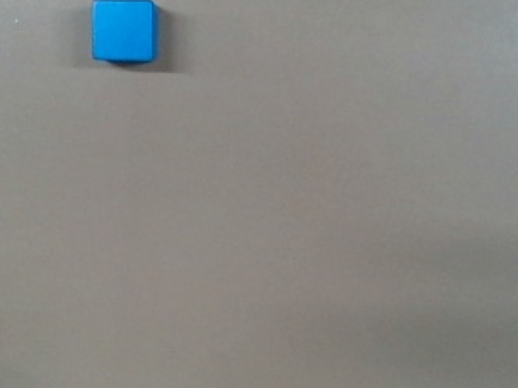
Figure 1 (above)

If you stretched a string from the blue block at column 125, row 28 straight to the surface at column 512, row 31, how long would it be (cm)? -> around 33.6 cm
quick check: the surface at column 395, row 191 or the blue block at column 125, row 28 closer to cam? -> the blue block at column 125, row 28
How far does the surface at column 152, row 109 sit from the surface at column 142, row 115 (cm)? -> around 1.0 cm
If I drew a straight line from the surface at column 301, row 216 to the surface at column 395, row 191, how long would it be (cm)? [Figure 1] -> around 9.0 cm
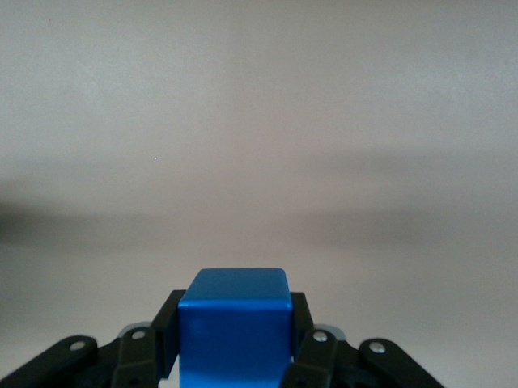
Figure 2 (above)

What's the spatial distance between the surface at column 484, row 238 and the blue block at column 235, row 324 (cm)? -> around 48.4 cm
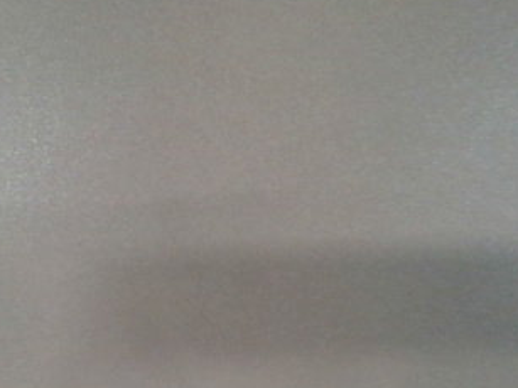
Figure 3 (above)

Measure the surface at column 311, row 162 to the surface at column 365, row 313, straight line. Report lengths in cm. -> around 4.7 cm
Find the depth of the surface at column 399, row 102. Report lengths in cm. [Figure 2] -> around 41.9 cm
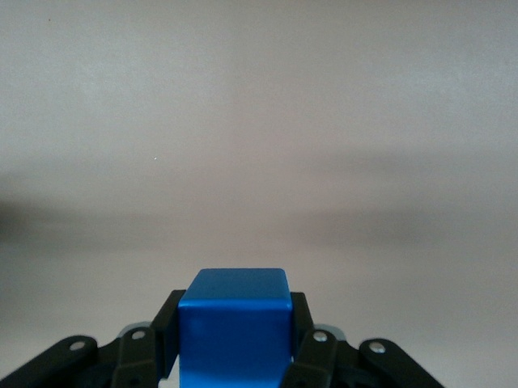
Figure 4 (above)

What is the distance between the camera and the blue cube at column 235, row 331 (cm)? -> around 13.5 cm
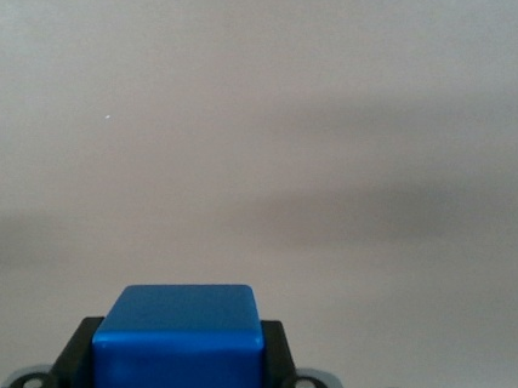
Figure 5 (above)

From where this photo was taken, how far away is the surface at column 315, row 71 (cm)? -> around 42.9 cm
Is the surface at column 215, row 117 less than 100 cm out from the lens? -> yes
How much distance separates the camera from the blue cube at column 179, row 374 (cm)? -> around 13.5 cm
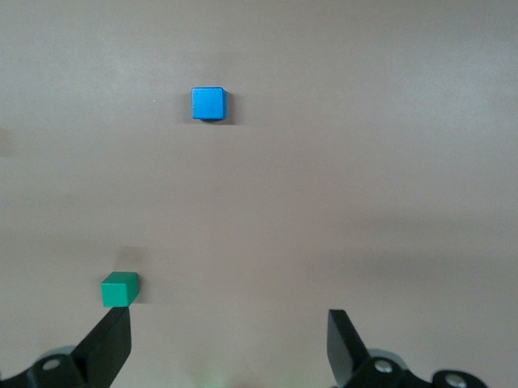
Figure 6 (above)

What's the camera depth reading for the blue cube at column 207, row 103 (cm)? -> around 53.5 cm
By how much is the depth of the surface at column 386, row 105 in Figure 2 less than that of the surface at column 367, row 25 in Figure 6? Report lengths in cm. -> 13.4 cm
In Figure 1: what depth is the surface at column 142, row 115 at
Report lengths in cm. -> around 59.2 cm
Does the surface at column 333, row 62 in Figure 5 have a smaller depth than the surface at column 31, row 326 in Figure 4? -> yes
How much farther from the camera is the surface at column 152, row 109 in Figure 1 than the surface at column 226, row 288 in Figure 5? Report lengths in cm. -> 41.2 cm
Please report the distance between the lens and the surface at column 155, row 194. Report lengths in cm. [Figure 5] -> around 45.0 cm
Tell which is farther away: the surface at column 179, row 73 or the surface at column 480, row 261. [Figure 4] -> the surface at column 480, row 261
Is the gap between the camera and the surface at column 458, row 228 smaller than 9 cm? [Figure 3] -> no
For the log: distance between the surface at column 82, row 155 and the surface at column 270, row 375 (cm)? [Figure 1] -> around 27.8 cm
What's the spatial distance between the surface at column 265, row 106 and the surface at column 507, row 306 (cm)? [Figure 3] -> around 9.2 cm
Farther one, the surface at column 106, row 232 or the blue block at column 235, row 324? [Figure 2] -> the surface at column 106, row 232
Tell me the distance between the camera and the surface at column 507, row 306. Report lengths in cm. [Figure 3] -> around 20.1 cm
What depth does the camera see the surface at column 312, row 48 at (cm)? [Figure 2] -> around 40.1 cm
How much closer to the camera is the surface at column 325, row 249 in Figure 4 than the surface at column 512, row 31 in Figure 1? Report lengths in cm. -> 11.8 cm
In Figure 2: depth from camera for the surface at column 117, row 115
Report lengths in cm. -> around 42.4 cm
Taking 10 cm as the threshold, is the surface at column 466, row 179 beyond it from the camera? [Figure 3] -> yes
